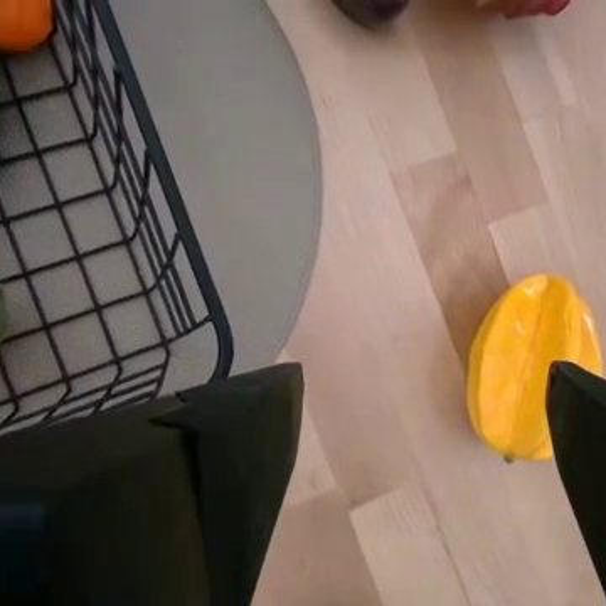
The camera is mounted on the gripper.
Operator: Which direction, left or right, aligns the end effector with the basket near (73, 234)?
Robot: left
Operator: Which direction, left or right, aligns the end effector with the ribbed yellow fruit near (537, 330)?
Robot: right
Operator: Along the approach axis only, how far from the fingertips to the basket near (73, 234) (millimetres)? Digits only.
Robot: 178
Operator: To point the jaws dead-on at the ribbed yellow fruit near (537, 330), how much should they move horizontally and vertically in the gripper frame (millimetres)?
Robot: right by 80 / down by 56
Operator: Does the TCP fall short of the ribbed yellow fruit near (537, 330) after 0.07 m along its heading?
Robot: Yes
